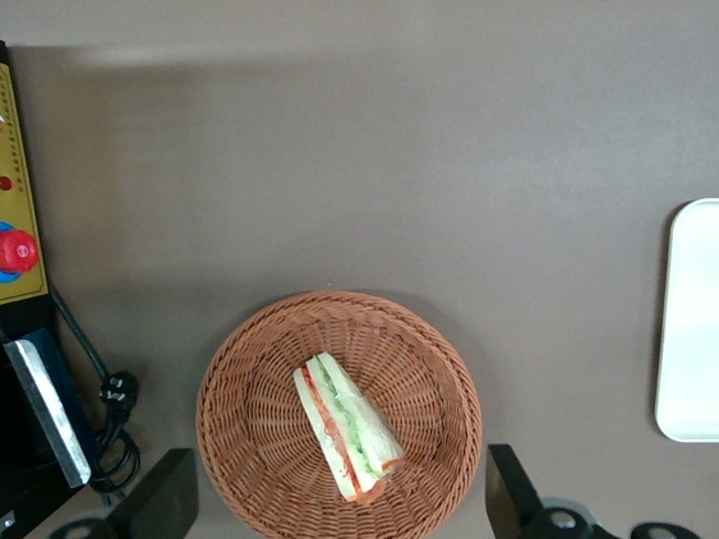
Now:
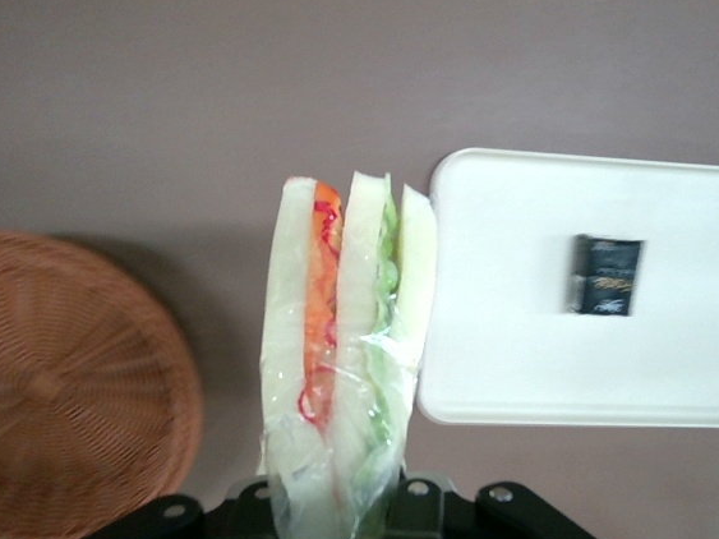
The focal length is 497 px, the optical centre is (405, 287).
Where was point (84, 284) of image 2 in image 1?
[379, 331]
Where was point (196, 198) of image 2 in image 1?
[466, 255]
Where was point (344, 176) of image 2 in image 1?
[591, 229]
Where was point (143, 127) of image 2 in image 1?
[427, 199]
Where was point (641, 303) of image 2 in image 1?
out of view
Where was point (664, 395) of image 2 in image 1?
out of view
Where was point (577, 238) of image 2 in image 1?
out of view
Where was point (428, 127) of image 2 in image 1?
[664, 183]
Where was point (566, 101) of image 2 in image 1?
out of view
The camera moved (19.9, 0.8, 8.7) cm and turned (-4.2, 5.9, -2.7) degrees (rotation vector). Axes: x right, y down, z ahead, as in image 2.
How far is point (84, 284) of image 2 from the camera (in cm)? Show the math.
In image 1: (379, 331)
Lens distortion: small
Corrected for the turn = (379, 331) rotated by (4.2, -5.9, 2.7) degrees = (326, 292)
Parallax in x = 326 - 84 = 242 px
Pixels from centre = 326 - 405 = -79 px
Depth = (focal length × move right - pixels from centre × move ahead) / parallax = (497 × 19.9 - (-79) × 8.7) / 242 = (9890.3 - (-687.3)) / 242 = 10577.6 / 242 = 43.7 cm
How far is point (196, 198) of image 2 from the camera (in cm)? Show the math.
In image 1: (466, 255)
Lens distortion: small
Corrected for the turn = (466, 255) rotated by (4.2, -5.9, 2.7) degrees = (417, 220)
Parallax in x = 417 - 196 = 221 px
Pixels from centre = 417 - 405 = 12 px
Depth = (focal length × move right - pixels from centre × move ahead) / parallax = (497 × 19.9 - 12 × 8.7) / 221 = (9890.3 - 104.4) / 221 = 9785.9 / 221 = 44.3 cm
